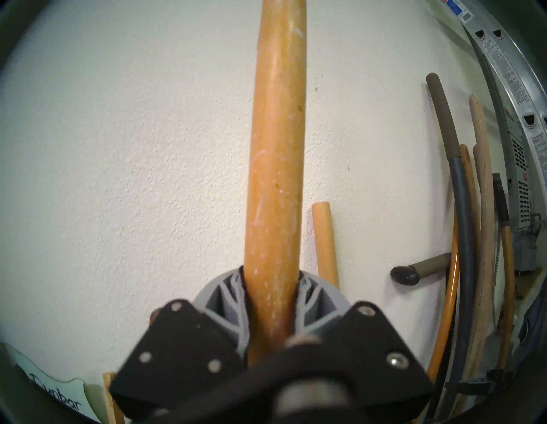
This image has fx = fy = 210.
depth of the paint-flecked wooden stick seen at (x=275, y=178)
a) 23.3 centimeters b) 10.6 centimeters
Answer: b
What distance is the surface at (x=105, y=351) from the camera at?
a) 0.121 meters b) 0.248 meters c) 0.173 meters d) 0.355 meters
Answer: b
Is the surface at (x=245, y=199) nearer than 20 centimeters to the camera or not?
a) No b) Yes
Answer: a
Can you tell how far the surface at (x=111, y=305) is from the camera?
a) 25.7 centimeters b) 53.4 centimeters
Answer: a
